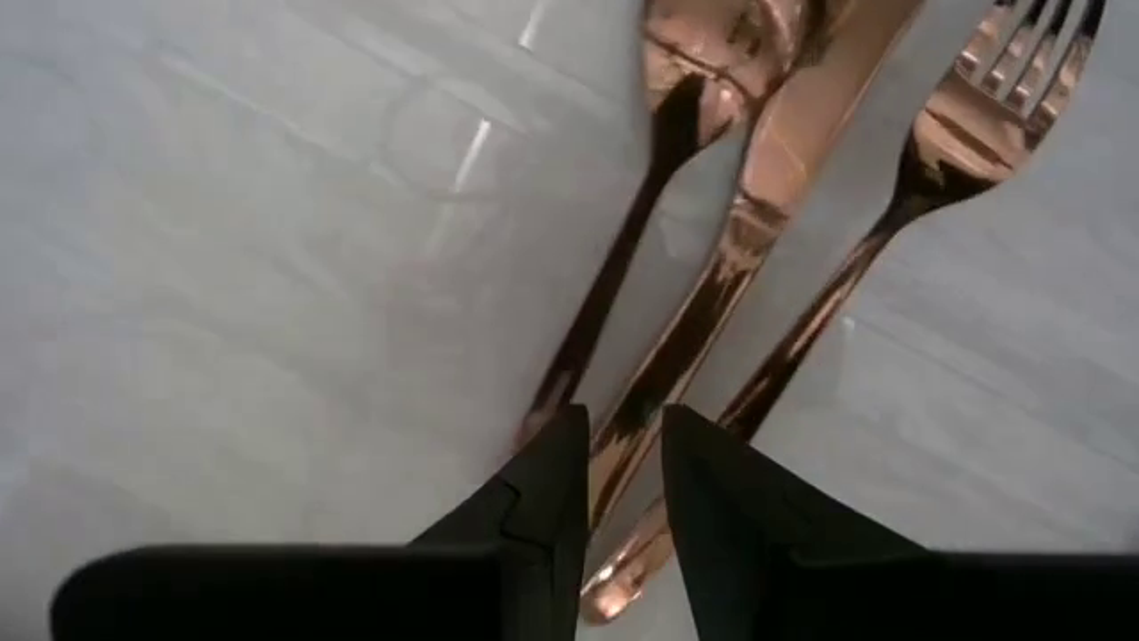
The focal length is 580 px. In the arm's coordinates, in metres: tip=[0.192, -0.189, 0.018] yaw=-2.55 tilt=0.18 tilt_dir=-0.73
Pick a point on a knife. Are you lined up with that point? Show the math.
Knife: pixel (757, 187)
Spot straight below the gripper: (621, 386)
Offset right in the picture ≈ 0.027 m
Offset up in the picture ≈ 0.044 m
Picture right, in the arm's axes = (cos(yaw), sin(yaw)) = (cos(-2.55), sin(-2.55)) = (-0.830, -0.558)
Picture up, in the arm's axes = (-sin(yaw), cos(yaw)) = (0.558, -0.830)
Move = offset right · picture right + offset up · picture up = 0.027 · (-0.830, -0.558) + 0.044 · (0.558, -0.830) = (0.002, -0.052) m
New position = tip + move = (0.192, -0.189) + (0.002, -0.052) = (0.194, -0.241) m
Distance to move = √(0.002² + (-0.052)²) = 0.052 m
Lined up (within 0.02 m)? 0.052 ≥ 0.02, so no
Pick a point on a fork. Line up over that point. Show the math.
Fork: pixel (970, 132)
Spot straight below the gripper: (621, 386)
Offset right in the picture ≈ 0.073 m
Offset up in the picture ≈ 0.056 m
Picture right, in the arm's axes = (cos(yaw), sin(yaw)) = (cos(-2.55), sin(-2.55)) = (-0.830, -0.558)
Picture up, in the arm's axes = (-sin(yaw), cos(yaw)) = (0.558, -0.830)
Move = offset right · picture right + offset up · picture up = 0.073 · (-0.830, -0.558) + 0.056 · (0.558, -0.830) = (-0.029, -0.087) m
New position = tip + move = (0.192, -0.189) + (-0.029, -0.087) = (0.163, -0.276) m
Distance to move = √((-0.029)² + (-0.087)²) = 0.092 m
Lined up before moving (within 0.02 m)? 0.092 ≥ 0.02, so no
